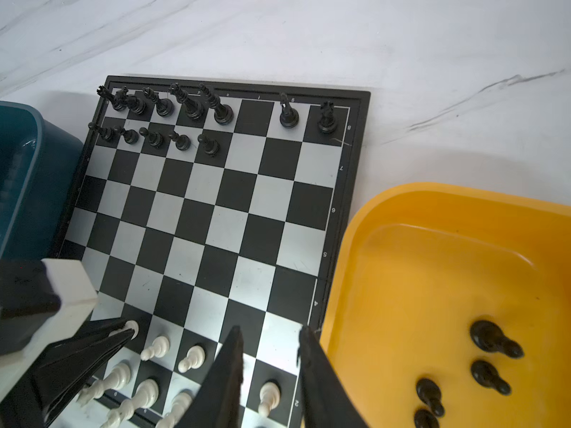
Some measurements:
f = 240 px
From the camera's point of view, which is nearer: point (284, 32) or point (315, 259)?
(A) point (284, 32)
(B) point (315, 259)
B
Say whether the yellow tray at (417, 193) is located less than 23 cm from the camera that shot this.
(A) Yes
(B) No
A
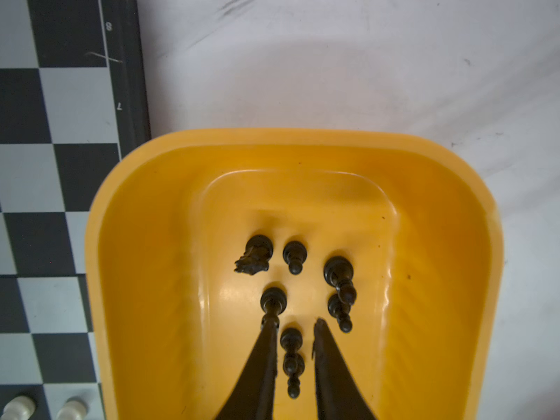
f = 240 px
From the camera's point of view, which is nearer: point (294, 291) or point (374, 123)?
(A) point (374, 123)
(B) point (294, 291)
A
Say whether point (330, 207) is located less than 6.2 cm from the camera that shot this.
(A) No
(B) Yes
A
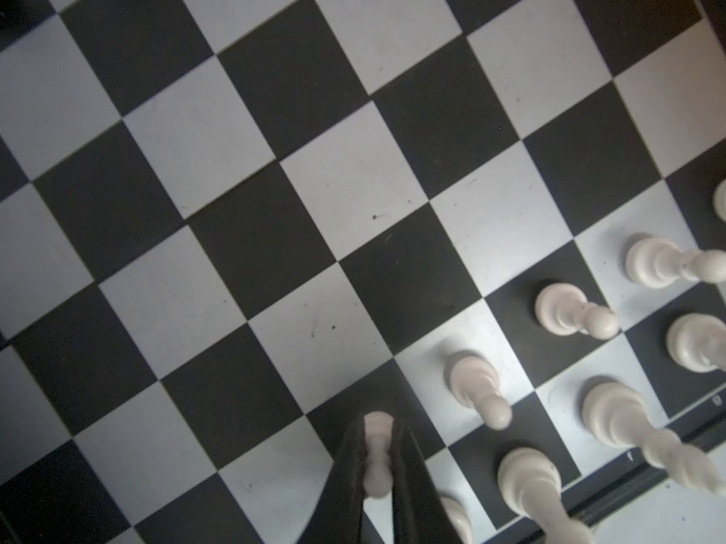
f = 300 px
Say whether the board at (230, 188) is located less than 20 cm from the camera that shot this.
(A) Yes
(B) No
A
